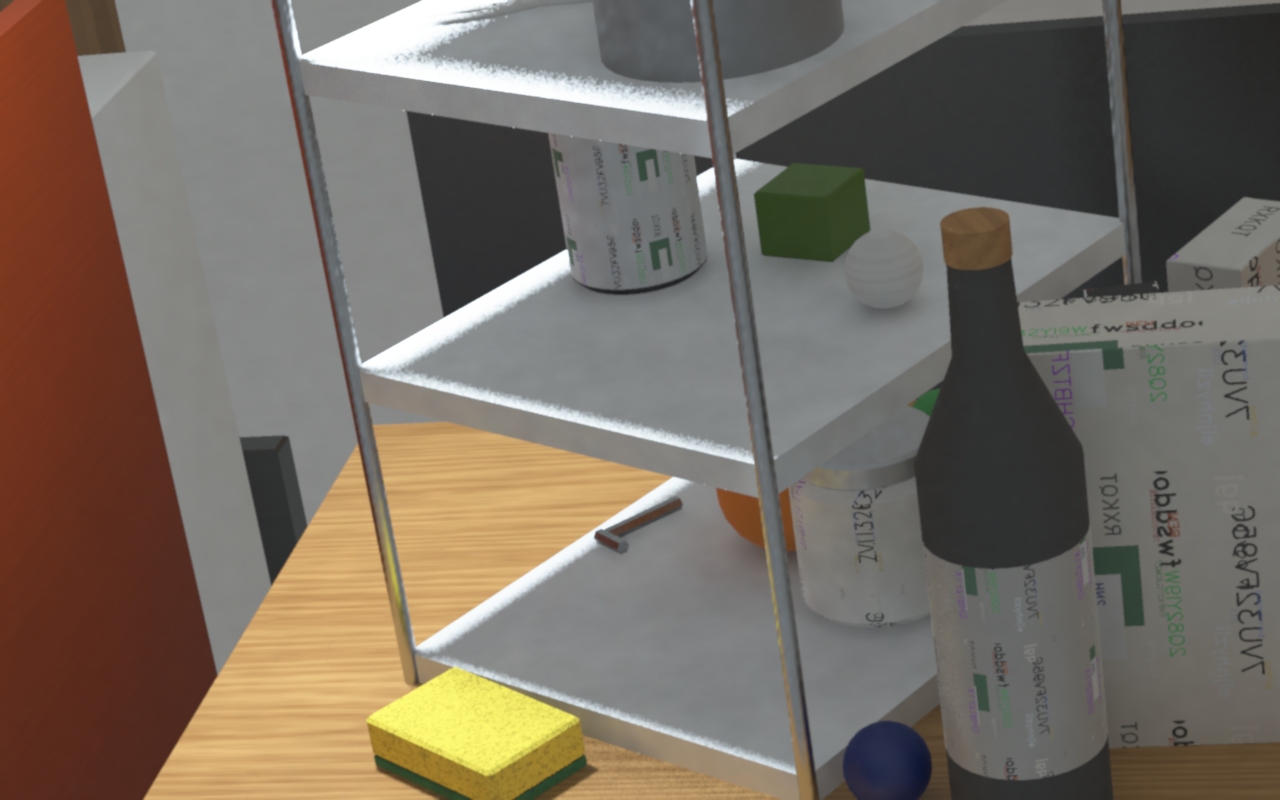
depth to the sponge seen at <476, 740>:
1.50 m.
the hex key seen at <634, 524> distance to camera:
1.70 m.
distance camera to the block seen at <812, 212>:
1.58 m.
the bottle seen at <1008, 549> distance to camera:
1.33 m.
